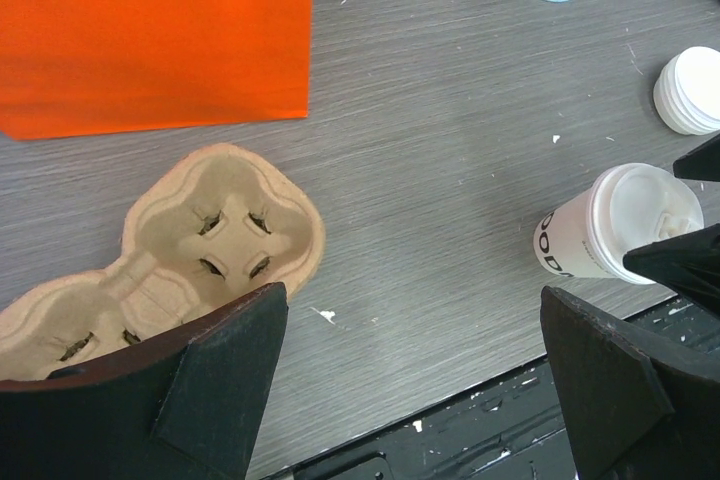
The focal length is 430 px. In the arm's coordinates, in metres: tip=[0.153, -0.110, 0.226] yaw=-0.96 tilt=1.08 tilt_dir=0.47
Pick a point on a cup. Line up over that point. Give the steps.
Cup: at (636, 209)
Spot straight below the gripper: (347, 311)
Offset right in the picture ≈ 0.186 m
Offset up in the picture ≈ 0.069 m
Picture right, in the arm's axes = (cos(yaw), sin(yaw)) = (cos(-0.96), sin(-0.96)) = (0.574, -0.819)
Picture up, in the arm's axes = (-sin(yaw), cos(yaw)) = (0.819, 0.574)
Move = offset right * picture right + offset up * picture up = 0.186 * (0.574, -0.819) + 0.069 * (0.819, 0.574) = (0.163, -0.113) m
Goal = tip + move = (0.153, -0.110) + (0.163, -0.113) = (0.316, -0.223) m
Length of the move = sqrt(0.163^2 + (-0.113)^2) = 0.198 m
Lined up before the move (within 0.02 m)? 0.198 >= 0.02, so no
